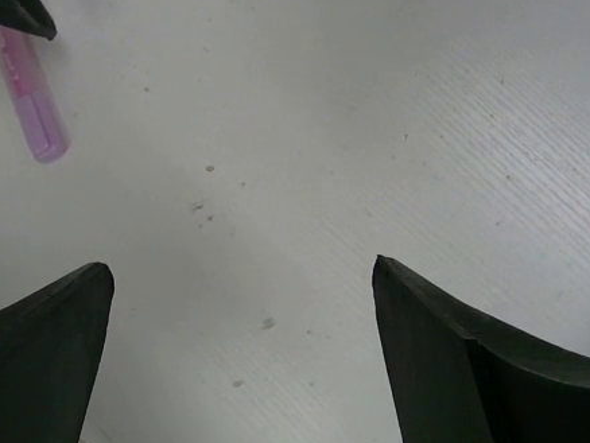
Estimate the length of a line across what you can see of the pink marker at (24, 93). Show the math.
Actual size ≈ 2.4 cm
Edge pixels: (12, 98), (47, 86)
Size in the image = √((47 - 12)² + (98 - 86)²) = 37 px
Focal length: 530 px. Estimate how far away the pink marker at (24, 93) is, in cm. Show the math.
Distance from the camera = focal length · actual size / size in the image = 530 · 2.4 / 37 = 34.4 cm
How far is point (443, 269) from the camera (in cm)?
32.5
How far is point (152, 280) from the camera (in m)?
0.364
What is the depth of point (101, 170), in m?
0.370
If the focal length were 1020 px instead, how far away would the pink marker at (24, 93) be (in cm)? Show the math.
Distance from the camera = focal length · actual size / size in the image = 1020 · 2.4 / 37 = 66.2 cm
